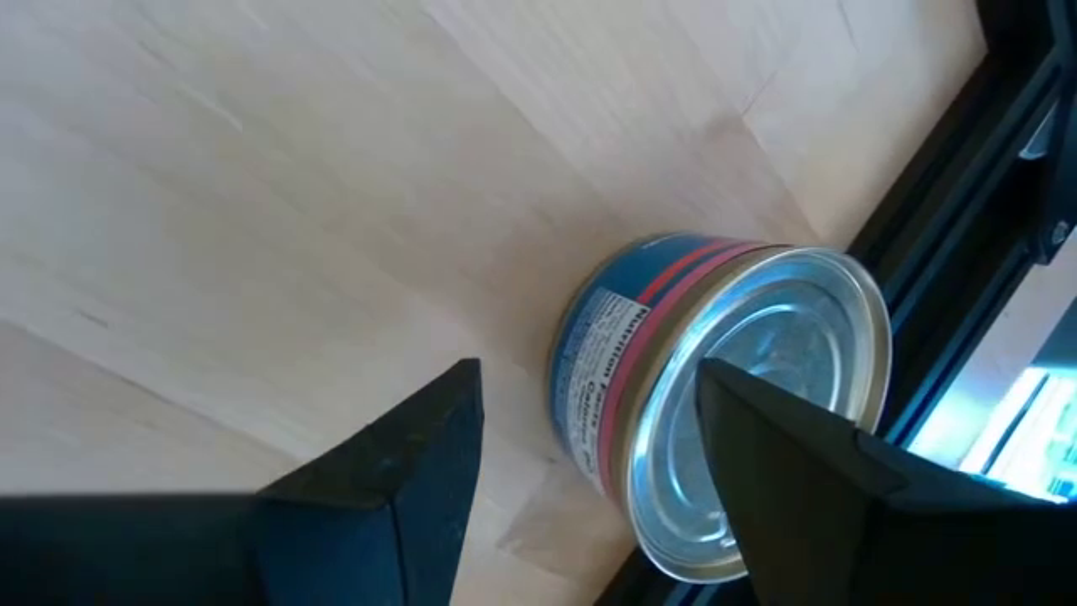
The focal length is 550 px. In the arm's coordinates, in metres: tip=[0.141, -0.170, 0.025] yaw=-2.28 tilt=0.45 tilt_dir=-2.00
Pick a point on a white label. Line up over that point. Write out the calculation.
White label: at (618, 313)
Going straight down, the gripper lands at: (512, 337)
Error right in the image ≈ 0.019 m
Error up in the image ≈ 0.010 m
Image right, in the arm's axes = (cos(yaw), sin(yaw)) = (cos(-2.28), sin(-2.28)) = (-0.651, -0.759)
Image up, in the arm's axes = (-sin(yaw), cos(yaw)) = (0.759, -0.651)
Move = error right × image right + error up × image up = 0.019 × (-0.651, -0.759) + 0.010 × (0.759, -0.651) = (-0.005, -0.021) m
Target = tip + move = (0.141, -0.170) + (-0.005, -0.021) = (0.136, -0.191) m
Distance to move = √((-0.005)² + (-0.021)²) = 0.022 m
Lined up before the move (within 0.02 m)? 0.022 ≥ 0.02, so no
